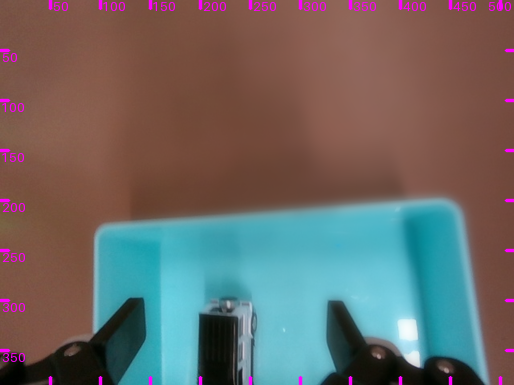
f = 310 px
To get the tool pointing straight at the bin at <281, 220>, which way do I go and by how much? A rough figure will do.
Jog 3 cm to the right and 2 cm up.

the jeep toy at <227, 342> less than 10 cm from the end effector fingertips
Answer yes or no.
no

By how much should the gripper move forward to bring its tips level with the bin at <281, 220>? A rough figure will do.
Around 13 cm forward.

